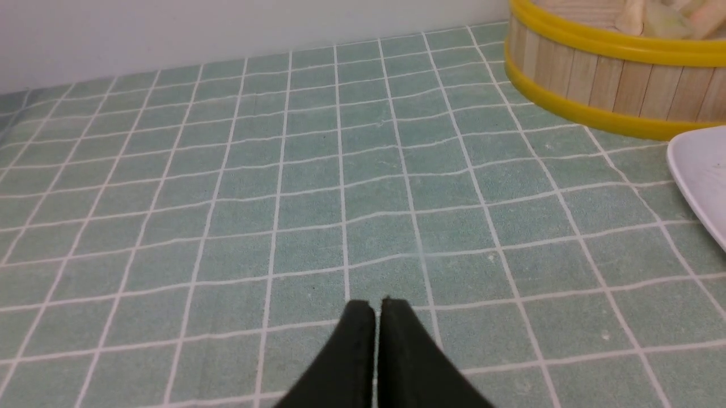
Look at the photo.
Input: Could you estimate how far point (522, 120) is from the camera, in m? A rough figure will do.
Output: About 0.41 m.
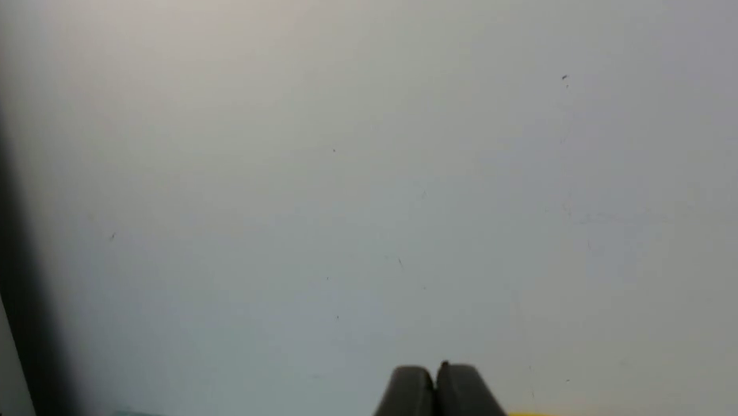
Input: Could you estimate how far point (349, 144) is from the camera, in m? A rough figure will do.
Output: About 0.76 m.
